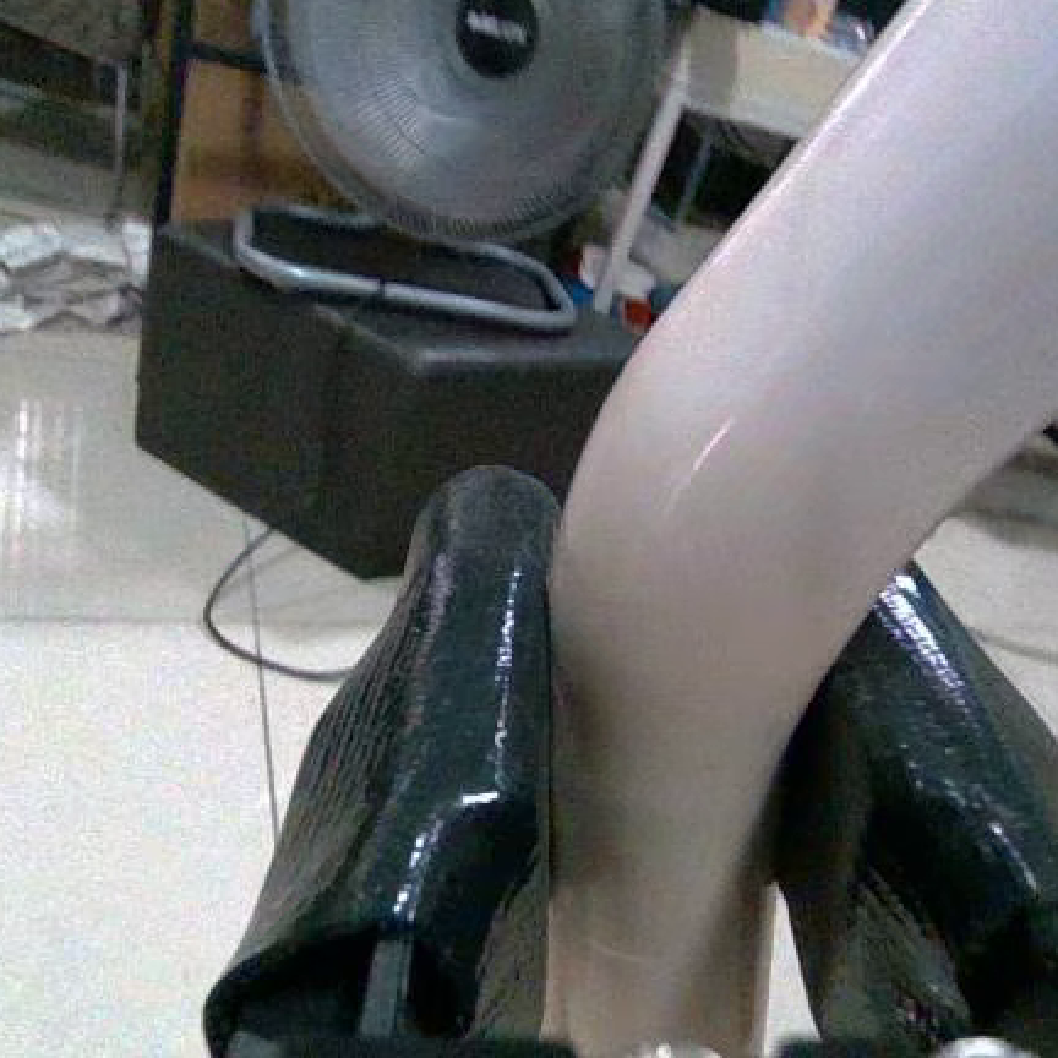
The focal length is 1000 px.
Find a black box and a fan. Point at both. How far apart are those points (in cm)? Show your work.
Black box: pixel (378, 410), depth ≈ 100.4 cm
Fan: pixel (459, 57), depth ≈ 95.8 cm
Offset across the image ≈ 34.9 cm
Depth offset = 100.4 - 95.8 = 4.6 cm
Total distance = sqrt(offset across the image^2 + depth offset^2) = sqrt(34.9^2 + 4.6^2) = 35.2 cm
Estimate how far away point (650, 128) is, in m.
1.306
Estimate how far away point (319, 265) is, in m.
1.030
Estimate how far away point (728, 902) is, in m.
0.074
